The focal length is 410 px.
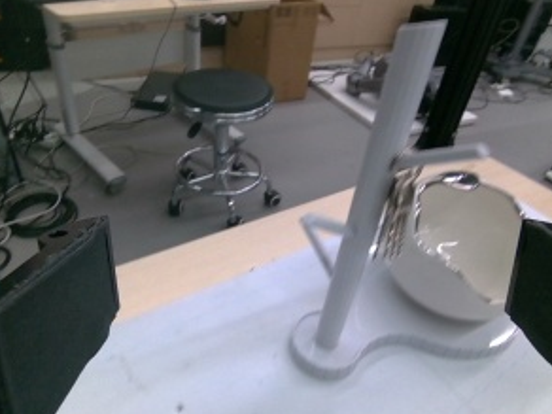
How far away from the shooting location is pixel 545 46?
359.5 cm

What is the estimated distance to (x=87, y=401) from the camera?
29.0 centimetres

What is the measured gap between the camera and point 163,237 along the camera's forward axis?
1385 millimetres

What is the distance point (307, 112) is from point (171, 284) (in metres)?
2.04

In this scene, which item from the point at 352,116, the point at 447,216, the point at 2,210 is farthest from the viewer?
the point at 352,116

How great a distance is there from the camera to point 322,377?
32.5 cm

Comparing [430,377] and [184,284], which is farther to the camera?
[184,284]

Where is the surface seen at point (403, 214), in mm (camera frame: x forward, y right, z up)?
(233, 72, -4)

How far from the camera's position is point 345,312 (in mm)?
310

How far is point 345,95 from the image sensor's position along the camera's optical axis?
2.52m

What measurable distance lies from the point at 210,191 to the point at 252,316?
1080 millimetres

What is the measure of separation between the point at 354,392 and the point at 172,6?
126.8 cm

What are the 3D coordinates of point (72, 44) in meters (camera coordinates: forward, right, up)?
(1.539, -0.768, 0.615)

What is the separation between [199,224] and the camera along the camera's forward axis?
145.5 centimetres

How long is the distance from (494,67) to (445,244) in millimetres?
3342

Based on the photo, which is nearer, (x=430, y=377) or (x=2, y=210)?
(x=430, y=377)

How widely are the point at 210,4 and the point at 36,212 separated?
36.01 inches

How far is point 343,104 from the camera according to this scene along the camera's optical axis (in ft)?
7.93

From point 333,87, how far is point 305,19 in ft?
1.76

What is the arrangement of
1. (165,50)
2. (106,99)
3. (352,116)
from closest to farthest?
(165,50), (106,99), (352,116)

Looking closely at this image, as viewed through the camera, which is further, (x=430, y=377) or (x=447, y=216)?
(x=447, y=216)

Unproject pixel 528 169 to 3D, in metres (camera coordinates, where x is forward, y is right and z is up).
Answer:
(2.087, 1.280, 0.191)

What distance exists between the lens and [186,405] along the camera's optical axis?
29.6cm
